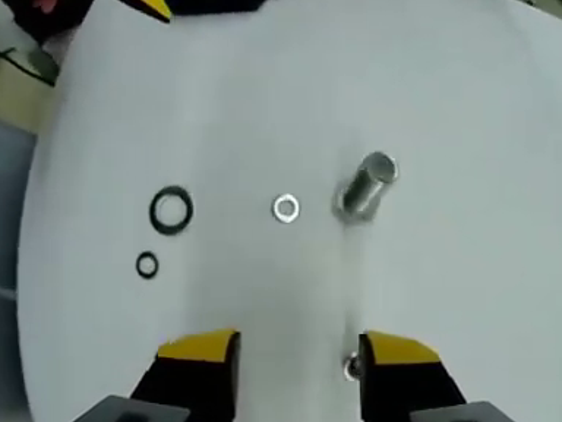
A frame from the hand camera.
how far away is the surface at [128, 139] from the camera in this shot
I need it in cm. 22.7 centimetres
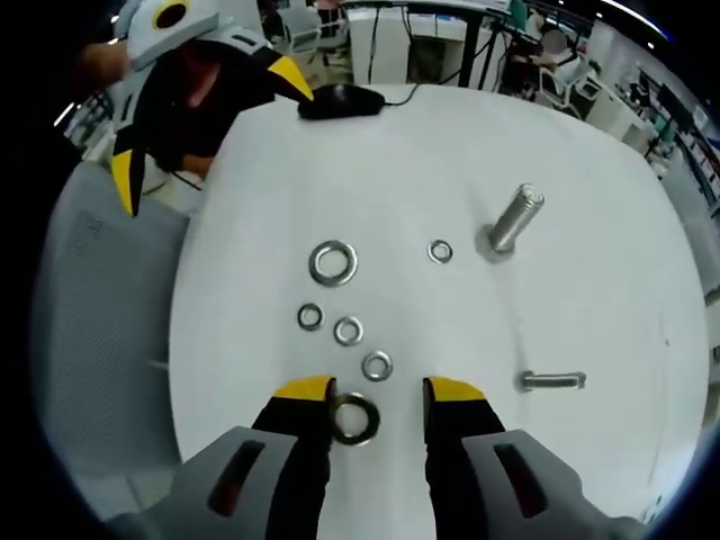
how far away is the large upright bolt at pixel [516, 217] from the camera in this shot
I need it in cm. 12.5 centimetres
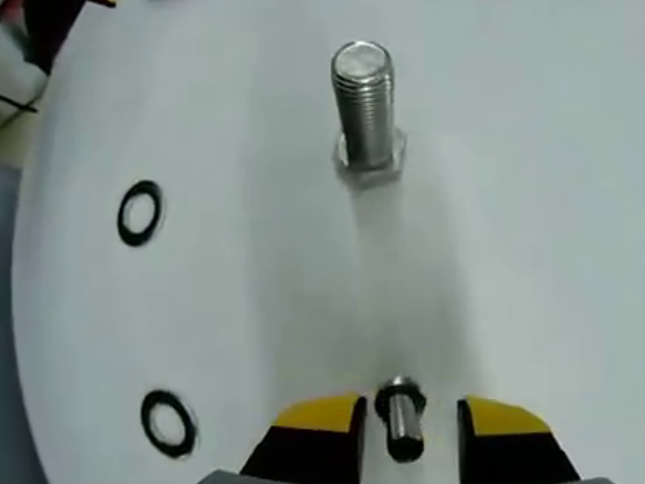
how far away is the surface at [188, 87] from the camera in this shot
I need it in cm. 19.1 centimetres
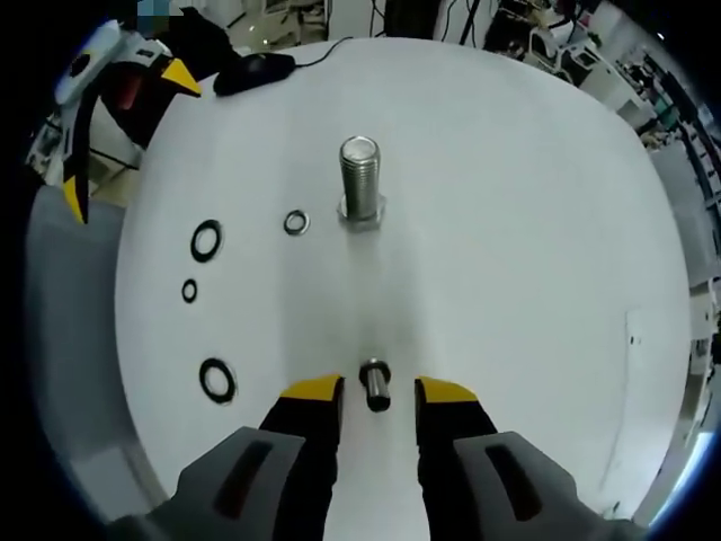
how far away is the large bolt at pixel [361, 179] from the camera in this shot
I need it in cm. 10.9 centimetres
